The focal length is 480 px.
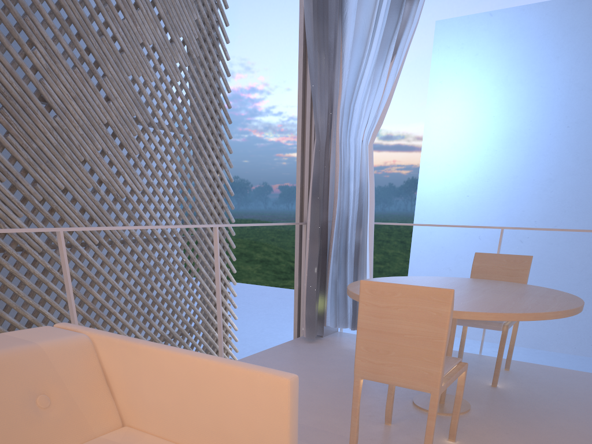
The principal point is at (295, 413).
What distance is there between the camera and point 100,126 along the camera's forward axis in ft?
9.67

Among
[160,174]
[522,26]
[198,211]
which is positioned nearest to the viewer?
[198,211]

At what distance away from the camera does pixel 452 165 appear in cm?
722

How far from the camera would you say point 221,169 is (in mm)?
4057

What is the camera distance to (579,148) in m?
6.34

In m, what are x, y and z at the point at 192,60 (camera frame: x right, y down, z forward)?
(-0.81, -2.78, 3.75)

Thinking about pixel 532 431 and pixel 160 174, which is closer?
pixel 532 431

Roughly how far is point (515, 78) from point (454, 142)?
1.02 meters

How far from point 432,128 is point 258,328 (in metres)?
4.08

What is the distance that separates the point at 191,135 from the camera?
3864 millimetres

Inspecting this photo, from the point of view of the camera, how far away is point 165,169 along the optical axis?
11.8ft

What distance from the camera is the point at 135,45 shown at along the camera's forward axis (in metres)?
3.06

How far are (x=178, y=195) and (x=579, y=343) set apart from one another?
20.3ft

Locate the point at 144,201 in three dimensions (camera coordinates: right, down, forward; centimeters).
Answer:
(-107, -150, 337)

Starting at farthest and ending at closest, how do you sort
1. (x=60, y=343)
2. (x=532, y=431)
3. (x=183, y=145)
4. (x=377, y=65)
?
(x=183, y=145), (x=377, y=65), (x=532, y=431), (x=60, y=343)

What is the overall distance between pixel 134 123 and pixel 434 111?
5.68 meters

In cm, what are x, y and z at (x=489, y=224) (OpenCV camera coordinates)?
(294, -287, 720)

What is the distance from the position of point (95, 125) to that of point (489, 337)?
6535 millimetres

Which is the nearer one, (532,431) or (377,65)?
(532,431)

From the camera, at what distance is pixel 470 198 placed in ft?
23.7

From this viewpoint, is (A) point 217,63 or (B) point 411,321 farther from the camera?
(A) point 217,63

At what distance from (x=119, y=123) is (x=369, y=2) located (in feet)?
6.69

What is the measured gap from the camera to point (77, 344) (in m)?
0.74
